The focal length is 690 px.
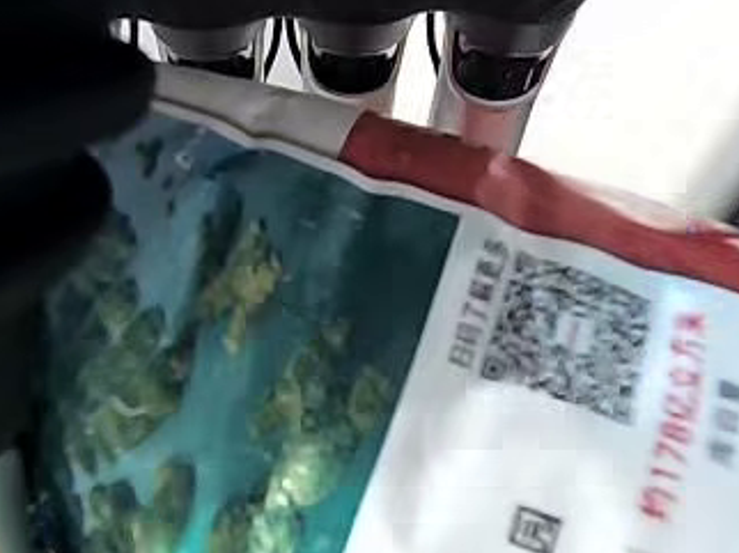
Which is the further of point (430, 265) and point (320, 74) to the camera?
point (320, 74)

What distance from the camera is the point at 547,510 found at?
0.224ft

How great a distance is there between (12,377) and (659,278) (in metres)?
0.068

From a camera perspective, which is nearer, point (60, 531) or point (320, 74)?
point (60, 531)

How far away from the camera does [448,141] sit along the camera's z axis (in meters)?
0.085

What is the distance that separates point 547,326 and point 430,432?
0.017 meters

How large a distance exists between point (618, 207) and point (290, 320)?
4.1cm

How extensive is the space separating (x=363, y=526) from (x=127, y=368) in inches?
1.19

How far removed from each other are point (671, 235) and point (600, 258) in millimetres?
10

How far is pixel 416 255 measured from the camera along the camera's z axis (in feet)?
0.249

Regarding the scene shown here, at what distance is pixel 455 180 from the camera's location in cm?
8.1

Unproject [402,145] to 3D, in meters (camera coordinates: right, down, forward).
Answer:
(0.004, -0.016, 0.084)

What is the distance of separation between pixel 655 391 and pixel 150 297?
0.177 feet

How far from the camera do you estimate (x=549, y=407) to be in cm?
7.2

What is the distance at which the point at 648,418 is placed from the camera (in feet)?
0.235

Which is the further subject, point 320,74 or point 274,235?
point 320,74

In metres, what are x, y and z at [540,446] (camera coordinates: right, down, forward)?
(0.016, 0.017, 0.070)

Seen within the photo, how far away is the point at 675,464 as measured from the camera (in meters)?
0.070

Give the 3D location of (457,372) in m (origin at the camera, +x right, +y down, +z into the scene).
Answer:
(0.009, 0.010, 0.072)

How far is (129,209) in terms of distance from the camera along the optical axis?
7.9 cm

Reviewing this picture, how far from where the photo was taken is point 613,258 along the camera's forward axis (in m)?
0.079
